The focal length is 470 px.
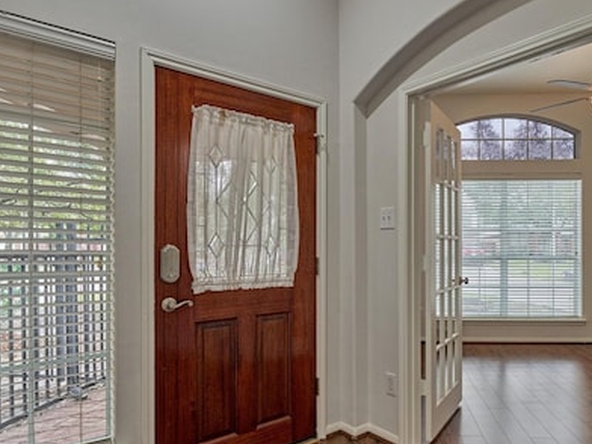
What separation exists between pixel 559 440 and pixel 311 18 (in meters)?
2.89

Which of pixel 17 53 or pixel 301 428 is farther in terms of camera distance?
pixel 301 428

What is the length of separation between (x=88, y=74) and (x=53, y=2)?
28cm

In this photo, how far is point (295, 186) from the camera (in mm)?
2707

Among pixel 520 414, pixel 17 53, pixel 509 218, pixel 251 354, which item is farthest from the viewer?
pixel 509 218

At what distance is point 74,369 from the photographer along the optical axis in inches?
82.4

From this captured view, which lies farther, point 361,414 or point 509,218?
point 509,218

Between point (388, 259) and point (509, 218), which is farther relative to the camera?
point (509, 218)

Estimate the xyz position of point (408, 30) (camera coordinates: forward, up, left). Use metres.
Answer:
(2.51, 1.01, -0.60)

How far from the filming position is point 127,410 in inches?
85.2

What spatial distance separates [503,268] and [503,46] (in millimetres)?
3963

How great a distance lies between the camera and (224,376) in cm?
243

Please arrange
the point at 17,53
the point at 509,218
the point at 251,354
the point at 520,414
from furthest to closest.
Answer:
the point at 509,218, the point at 520,414, the point at 251,354, the point at 17,53

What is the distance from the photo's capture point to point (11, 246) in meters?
1.98

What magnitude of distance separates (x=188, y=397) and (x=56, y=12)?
1725 millimetres

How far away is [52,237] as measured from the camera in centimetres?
207

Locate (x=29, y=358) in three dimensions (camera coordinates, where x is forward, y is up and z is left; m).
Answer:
(1.99, -0.54, 1.01)

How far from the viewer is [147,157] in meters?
2.25

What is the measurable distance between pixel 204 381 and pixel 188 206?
2.80ft

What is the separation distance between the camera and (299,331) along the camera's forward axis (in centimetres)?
272

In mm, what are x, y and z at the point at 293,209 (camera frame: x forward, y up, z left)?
(2697, 68, 1)

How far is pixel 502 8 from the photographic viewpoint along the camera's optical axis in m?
2.16

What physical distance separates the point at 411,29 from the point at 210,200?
1.37 metres
